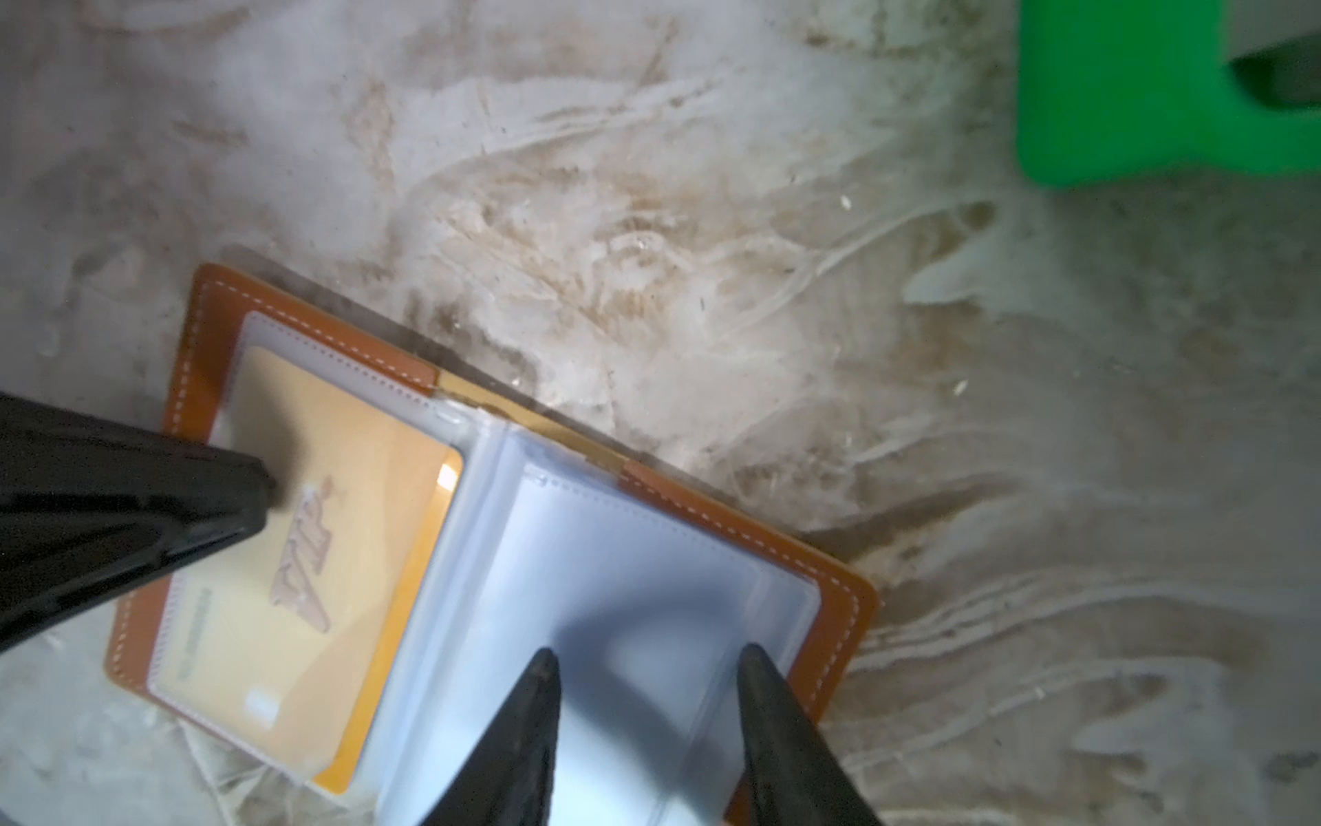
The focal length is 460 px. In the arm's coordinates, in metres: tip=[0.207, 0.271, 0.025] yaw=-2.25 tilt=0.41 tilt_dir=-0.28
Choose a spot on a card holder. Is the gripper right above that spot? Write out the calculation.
Card holder: pixel (575, 555)
Going straight down, the gripper lands at: (646, 668)
Error right in the picture ≈ -0.015 m
Error up in the picture ≈ 0.021 m
Picture right, in the arm's axes = (cos(yaw), sin(yaw)) = (cos(-2.25), sin(-2.25)) = (-0.628, -0.778)
Picture up, in the arm's axes = (-sin(yaw), cos(yaw)) = (0.778, -0.628)
Move = error right · picture right + error up · picture up = -0.015 · (-0.628, -0.778) + 0.021 · (0.778, -0.628) = (0.026, -0.002) m
New position = tip + move = (0.207, 0.271) + (0.026, -0.002) = (0.233, 0.269) m
Length of the move = √(0.026² + (-0.002)²) = 0.026 m
Lined up (within 0.02 m)? 0.026 ≥ 0.02, so no
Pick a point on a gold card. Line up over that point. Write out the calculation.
Gold card: pixel (286, 615)
Going straight down, the gripper lands at: (646, 668)
Error right in the picture ≈ -0.083 m
Error up in the picture ≈ 0.005 m
Picture right, in the arm's axes = (cos(yaw), sin(yaw)) = (cos(-2.25), sin(-2.25)) = (-0.628, -0.778)
Picture up, in the arm's axes = (-sin(yaw), cos(yaw)) = (0.778, -0.628)
Move = error right · picture right + error up · picture up = -0.083 · (-0.628, -0.778) + 0.005 · (0.778, -0.628) = (0.056, 0.061) m
New position = tip + move = (0.207, 0.271) + (0.056, 0.061) = (0.263, 0.332) m
Length of the move = √(0.056² + 0.061²) = 0.083 m
Already lined up (within 0.02 m)? 0.083 ≥ 0.02, so no
